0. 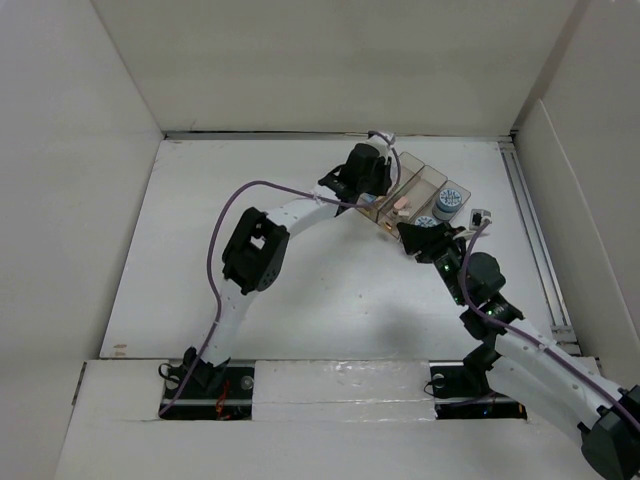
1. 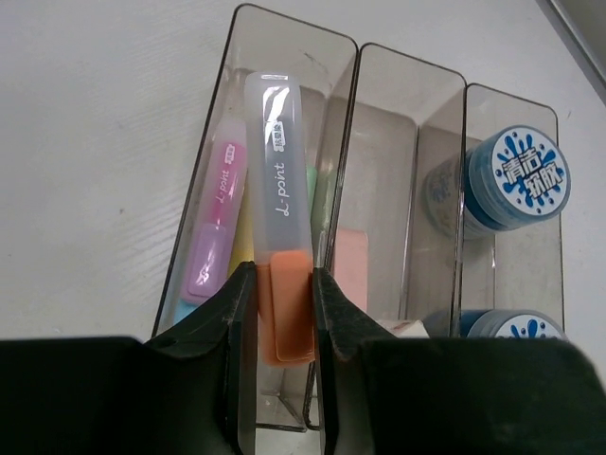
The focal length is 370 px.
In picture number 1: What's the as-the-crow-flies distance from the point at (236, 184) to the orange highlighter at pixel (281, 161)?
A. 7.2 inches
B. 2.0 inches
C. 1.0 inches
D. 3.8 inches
D.
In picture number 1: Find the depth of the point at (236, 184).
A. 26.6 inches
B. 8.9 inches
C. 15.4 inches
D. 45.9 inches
B.
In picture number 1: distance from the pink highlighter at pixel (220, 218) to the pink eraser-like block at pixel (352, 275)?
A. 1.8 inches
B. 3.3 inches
B.
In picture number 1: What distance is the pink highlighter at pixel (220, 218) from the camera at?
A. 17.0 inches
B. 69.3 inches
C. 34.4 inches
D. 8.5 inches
D.
